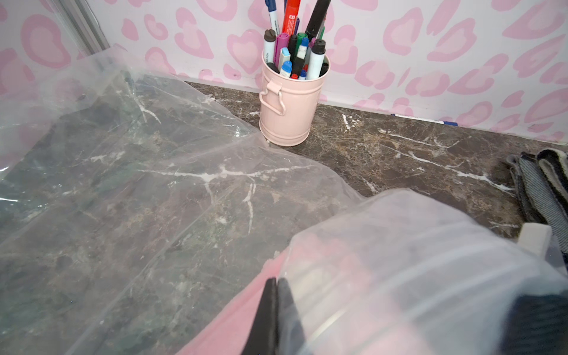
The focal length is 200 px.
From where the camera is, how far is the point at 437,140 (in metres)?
0.384

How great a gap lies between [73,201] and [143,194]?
83 mm

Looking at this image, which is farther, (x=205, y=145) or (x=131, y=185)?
(x=205, y=145)

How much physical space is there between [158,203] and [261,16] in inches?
12.50

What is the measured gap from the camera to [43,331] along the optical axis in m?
0.190

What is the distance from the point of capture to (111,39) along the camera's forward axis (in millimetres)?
379

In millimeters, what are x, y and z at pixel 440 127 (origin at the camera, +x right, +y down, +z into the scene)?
(336, -96, 407)

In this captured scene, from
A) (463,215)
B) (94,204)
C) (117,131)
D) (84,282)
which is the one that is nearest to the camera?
(84,282)

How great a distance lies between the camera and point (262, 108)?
1.005 feet

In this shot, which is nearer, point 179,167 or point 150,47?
point 179,167

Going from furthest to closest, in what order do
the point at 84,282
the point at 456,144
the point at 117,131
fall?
the point at 456,144 → the point at 117,131 → the point at 84,282

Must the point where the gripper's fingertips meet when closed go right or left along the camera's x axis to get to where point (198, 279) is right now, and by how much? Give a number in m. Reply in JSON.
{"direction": "left", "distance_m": 0.089}

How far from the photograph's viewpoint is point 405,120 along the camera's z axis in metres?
0.406

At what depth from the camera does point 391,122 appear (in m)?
0.398

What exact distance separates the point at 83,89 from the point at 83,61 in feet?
0.191

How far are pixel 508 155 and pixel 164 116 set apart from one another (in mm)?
648

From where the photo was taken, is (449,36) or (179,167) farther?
(449,36)

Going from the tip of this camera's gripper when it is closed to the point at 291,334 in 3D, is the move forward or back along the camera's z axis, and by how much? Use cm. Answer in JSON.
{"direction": "back", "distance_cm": 3.2}

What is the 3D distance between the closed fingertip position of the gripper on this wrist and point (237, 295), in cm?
15.2

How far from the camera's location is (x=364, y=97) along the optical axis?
41.9 centimetres

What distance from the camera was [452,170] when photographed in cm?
34.9

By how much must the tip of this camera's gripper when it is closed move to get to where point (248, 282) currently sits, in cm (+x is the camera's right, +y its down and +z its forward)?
(-3.4, 6.3, 13.3)

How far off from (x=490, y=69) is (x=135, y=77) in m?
0.657

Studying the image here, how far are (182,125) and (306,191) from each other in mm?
231

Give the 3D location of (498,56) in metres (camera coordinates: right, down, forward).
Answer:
(0.378, -0.193, 0.339)

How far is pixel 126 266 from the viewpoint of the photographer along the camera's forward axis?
8.86 inches

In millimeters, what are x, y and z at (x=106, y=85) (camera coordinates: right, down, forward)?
(-316, -158, 367)
